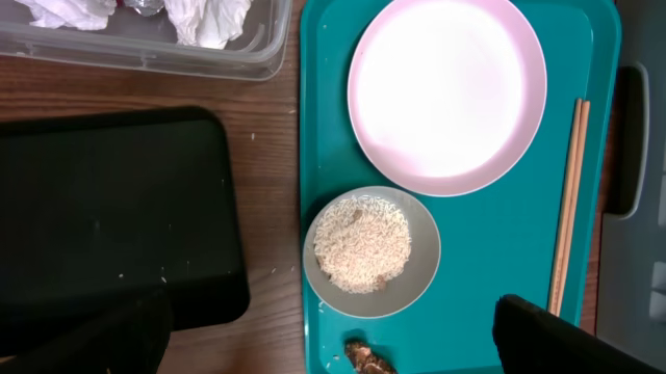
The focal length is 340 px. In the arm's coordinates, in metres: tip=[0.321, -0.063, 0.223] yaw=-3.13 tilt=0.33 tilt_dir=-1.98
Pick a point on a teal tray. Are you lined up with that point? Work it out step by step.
Teal tray: at (497, 221)
Spot straight below the gripper: (300, 187)
Gap right in the picture ≈ 0.205 m
Gap up in the picture ≈ -0.040 m
Picture right, in the arm's axes = (cos(yaw), sin(yaw)) = (cos(-3.13), sin(-3.13)) = (-1.000, -0.012)
Picture up, in the arm's axes = (-sin(yaw), cos(yaw)) = (0.012, -1.000)
Move = gap right × picture right + gap up × picture up = 0.205 × (-1.000, -0.012) + (-0.040) × (0.012, -1.000) = (-0.205, 0.038) m
New position = tip + move = (0.321, -0.063) + (-0.205, 0.038) = (0.116, -0.025) m
Distance to move = √((-0.205)² + 0.038²) = 0.208 m
Lined up (within 0.02 m)? 0.208 ≥ 0.02, so no
